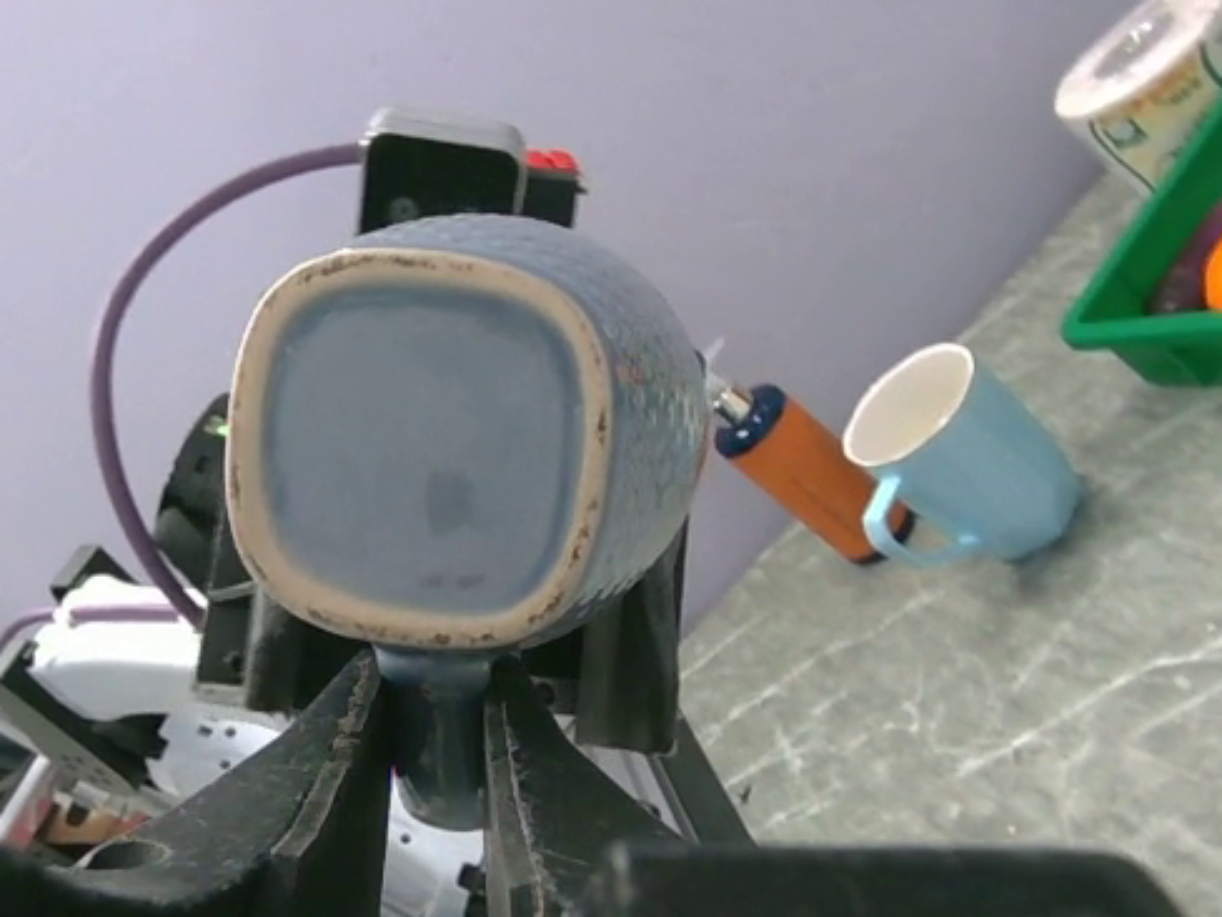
**To grasp the mug seen at 950,444, what opening width is needed?**
Roughly 4.2 inches

**Checking: how far is the mug seen at 950,444 from my camera right now?**
Roughly 19.8 inches

